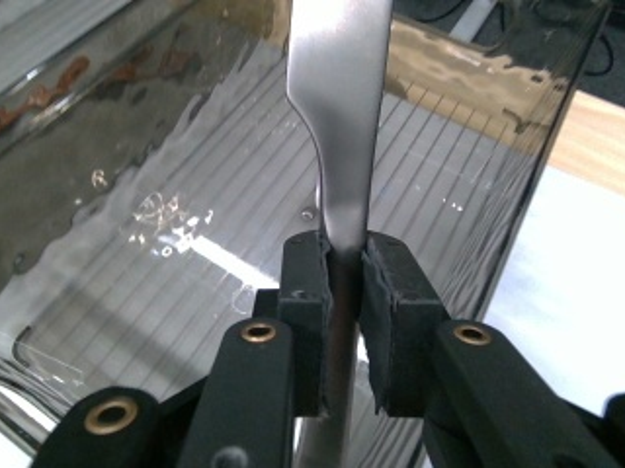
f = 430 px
Which of these two is further from the camera: pixel (55, 47), the metal utensil at (338, 117)?
Pixel (55, 47).

Which has the larger depth value, pixel (469, 174) or pixel (22, 112)?
Pixel (469, 174).

How far does pixel (200, 110) lie from the point of view of this shot?
Around 8.8 in.

Estimate the distance that separates pixel (131, 131) and the metal utensil at (338, 117).
Around 5.7 in.

Depth reading at pixel (200, 162)?
Around 8.8 in.

Find the distance between pixel (272, 32) and the camera.
Around 9.9 in.

